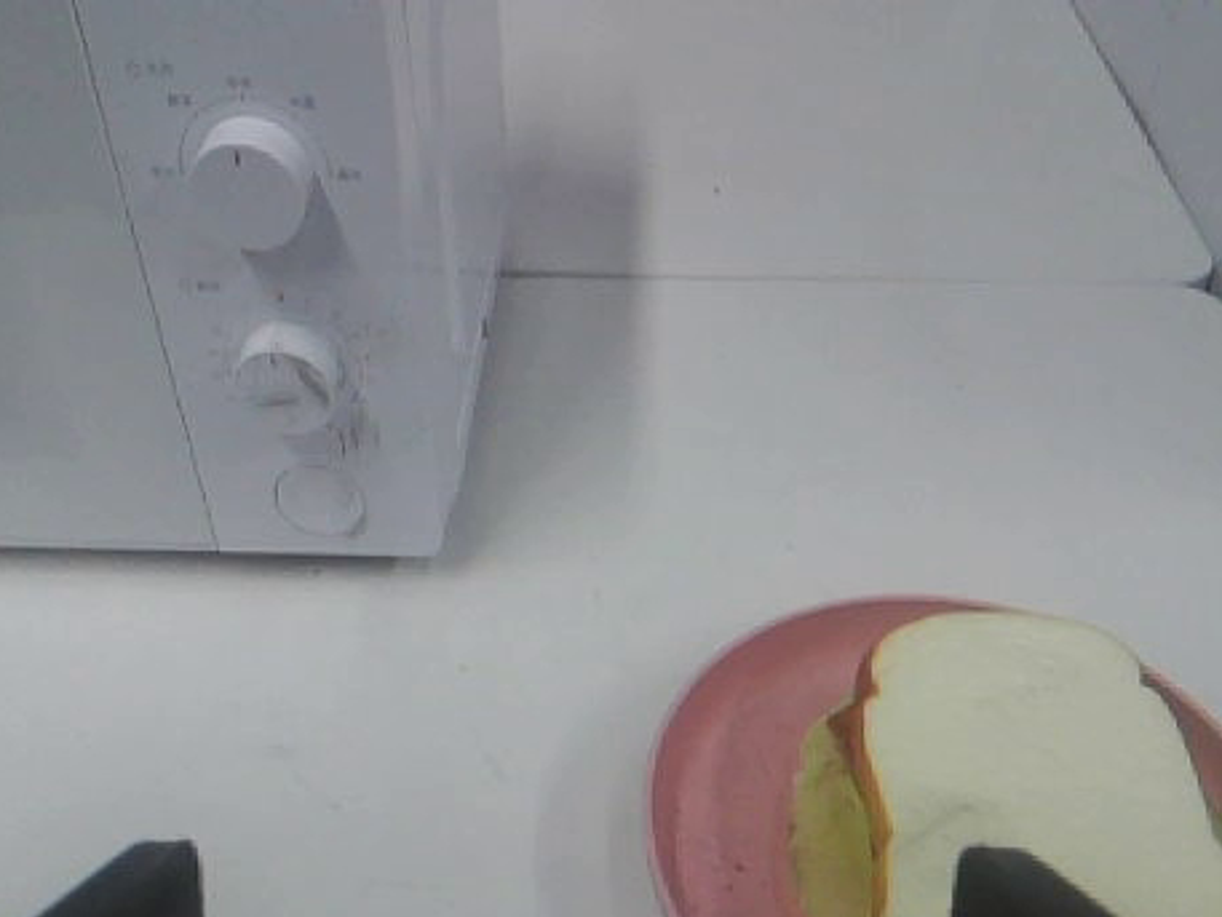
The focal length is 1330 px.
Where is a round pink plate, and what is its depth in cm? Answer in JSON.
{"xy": [734, 728], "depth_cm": 48.8}
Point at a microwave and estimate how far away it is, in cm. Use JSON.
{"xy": [97, 274], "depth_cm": 46.3}
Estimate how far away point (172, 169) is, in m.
0.434
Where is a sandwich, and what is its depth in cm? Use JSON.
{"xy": [996, 728], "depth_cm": 43.5}
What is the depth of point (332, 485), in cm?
52.3
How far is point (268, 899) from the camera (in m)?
0.455
